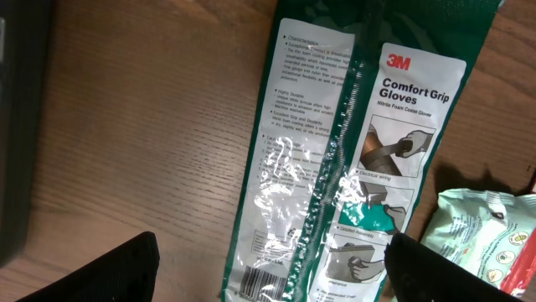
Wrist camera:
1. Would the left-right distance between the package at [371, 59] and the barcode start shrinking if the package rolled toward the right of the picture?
No
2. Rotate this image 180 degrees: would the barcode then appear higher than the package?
Yes
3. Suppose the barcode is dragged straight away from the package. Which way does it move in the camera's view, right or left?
Left
